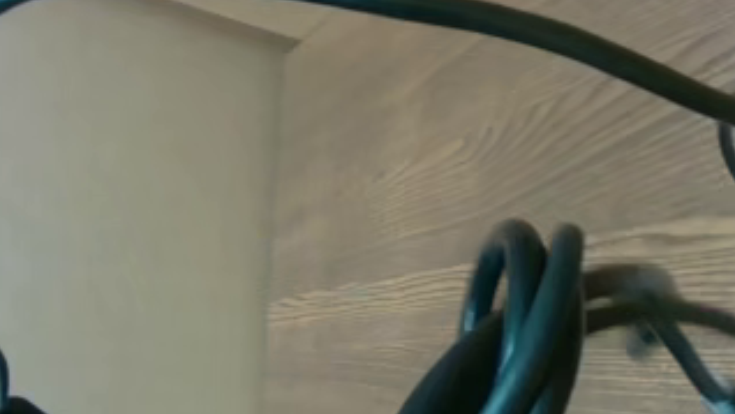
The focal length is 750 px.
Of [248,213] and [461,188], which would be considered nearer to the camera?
[461,188]

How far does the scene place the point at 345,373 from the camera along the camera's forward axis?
84.7 centimetres

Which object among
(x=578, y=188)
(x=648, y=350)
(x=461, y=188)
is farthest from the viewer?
(x=461, y=188)

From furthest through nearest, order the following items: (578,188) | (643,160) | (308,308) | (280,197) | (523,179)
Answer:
(280,197)
(308,308)
(523,179)
(578,188)
(643,160)

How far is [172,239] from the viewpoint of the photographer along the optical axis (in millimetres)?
1056

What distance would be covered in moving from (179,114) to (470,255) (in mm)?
577

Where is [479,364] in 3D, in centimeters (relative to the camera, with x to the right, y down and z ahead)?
(1.4, 1.9, 9.0)

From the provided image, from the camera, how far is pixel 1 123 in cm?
97.3

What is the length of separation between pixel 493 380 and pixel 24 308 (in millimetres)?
972

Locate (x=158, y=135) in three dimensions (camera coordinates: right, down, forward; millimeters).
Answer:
(-290, -97, 1071)

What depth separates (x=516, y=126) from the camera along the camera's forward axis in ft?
2.122

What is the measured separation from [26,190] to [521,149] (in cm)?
65.7

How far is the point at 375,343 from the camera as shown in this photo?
2.620 ft

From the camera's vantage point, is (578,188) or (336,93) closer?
(578,188)

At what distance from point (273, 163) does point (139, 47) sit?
24.3 cm

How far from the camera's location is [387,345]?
0.774 metres

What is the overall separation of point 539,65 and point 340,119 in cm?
37.6

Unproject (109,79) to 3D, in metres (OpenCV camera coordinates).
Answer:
(-0.348, -0.169, 1.050)

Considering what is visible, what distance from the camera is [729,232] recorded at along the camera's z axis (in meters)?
0.446

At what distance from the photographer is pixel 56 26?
1027 mm

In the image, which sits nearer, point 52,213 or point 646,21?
point 646,21

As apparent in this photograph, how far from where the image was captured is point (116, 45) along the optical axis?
1.061m

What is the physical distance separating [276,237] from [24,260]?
13.08 inches
